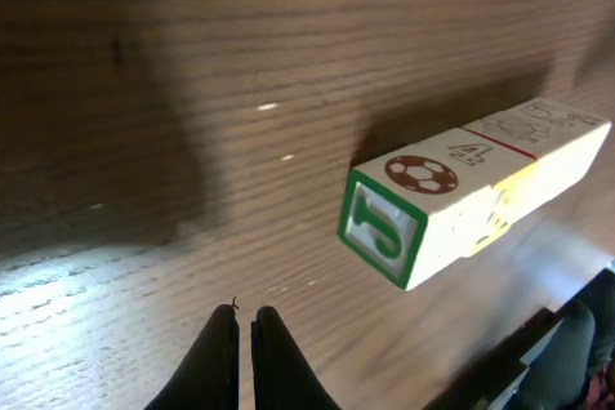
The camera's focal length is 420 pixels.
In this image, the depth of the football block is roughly 11.7cm.
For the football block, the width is 4.0cm.
